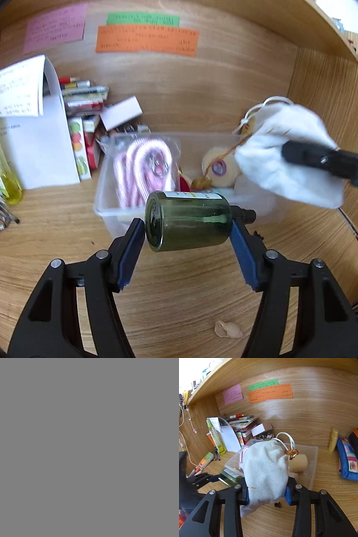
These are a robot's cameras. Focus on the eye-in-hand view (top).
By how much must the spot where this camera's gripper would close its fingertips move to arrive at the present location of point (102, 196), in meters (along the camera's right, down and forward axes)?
(-0.082, -0.017, 0.024)

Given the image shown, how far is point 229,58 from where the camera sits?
311mm

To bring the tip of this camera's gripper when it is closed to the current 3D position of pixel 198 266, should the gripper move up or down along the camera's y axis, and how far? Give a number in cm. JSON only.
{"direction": "down", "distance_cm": 6.8}

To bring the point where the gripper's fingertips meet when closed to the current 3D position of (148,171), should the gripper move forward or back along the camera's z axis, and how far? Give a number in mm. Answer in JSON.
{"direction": "forward", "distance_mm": 58}

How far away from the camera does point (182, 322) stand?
123mm

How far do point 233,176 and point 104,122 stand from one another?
0.236m

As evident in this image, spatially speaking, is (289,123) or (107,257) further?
(289,123)

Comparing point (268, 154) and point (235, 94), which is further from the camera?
point (235, 94)

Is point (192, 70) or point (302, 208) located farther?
point (192, 70)

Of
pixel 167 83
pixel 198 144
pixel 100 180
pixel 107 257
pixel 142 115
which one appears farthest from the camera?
pixel 142 115

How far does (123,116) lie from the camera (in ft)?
0.888

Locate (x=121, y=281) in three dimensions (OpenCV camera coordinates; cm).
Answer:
(-2.7, 4.7, 6.5)

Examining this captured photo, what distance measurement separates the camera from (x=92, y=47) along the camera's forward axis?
221 millimetres

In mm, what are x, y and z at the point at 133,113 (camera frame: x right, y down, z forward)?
(-80, -114, 273)

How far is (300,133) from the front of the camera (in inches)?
4.02

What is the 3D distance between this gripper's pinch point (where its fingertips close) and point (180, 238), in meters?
0.031

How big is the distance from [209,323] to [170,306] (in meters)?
0.044

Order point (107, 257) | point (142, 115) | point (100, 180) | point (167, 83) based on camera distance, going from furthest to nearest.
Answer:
point (142, 115), point (167, 83), point (100, 180), point (107, 257)

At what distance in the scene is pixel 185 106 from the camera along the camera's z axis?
0.365 m

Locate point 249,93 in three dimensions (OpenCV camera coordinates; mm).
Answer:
(187, -230, 382)

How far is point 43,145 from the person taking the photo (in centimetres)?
20.2

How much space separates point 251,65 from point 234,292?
469mm

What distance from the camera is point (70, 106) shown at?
19.4 centimetres

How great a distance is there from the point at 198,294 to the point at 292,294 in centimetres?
12.5

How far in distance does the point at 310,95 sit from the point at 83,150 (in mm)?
554

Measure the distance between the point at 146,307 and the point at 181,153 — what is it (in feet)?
0.815

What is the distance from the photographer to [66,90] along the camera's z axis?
0.215 metres
